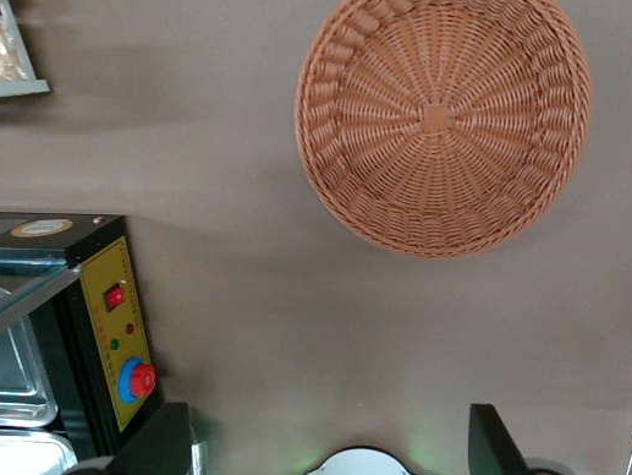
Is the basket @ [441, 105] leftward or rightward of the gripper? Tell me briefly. Right, I think.
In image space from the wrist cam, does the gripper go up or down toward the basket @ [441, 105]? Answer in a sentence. Camera frame says up.
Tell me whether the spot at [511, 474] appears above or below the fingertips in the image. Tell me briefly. The spot at [511, 474] appears below the fingertips in the image.
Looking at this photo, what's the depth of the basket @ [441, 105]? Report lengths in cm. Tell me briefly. Somewhere near 50.6 cm.
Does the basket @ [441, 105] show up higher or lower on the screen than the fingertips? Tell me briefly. The basket @ [441, 105] is higher in the image.
